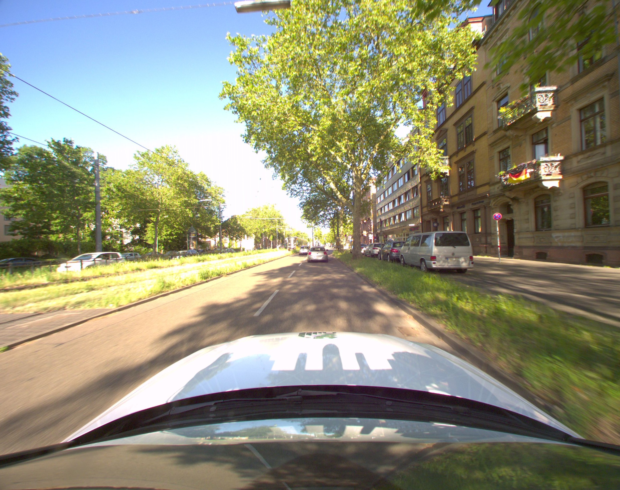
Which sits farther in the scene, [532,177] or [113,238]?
[113,238]

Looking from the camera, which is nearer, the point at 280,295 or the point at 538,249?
the point at 280,295

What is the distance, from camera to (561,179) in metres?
12.2

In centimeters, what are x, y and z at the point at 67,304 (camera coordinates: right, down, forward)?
(-645, 157, 606)

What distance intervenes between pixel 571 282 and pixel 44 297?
15.9 meters

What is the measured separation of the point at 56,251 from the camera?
3432 centimetres

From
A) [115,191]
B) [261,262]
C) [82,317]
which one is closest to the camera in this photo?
[82,317]

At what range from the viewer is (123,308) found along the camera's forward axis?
5.74m

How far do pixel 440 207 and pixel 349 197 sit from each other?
15.2 m

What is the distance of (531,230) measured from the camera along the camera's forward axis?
14.2 m

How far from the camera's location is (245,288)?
8.48m

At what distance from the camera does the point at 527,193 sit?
564 inches

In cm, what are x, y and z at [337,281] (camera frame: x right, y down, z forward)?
(96, 156, 974)

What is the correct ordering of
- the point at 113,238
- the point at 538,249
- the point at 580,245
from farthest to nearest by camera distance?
the point at 113,238, the point at 538,249, the point at 580,245

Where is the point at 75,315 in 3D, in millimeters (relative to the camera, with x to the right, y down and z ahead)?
(-5214, 1556, 5067)

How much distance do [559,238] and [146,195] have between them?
43.0 m

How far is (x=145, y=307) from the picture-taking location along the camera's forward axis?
6096 mm

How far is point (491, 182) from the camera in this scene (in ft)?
56.8

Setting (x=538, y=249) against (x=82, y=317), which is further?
(x=538, y=249)

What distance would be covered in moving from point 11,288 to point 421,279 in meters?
14.8

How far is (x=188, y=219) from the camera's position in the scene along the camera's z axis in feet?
127

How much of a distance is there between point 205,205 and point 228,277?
3581 centimetres

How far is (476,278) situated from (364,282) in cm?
402
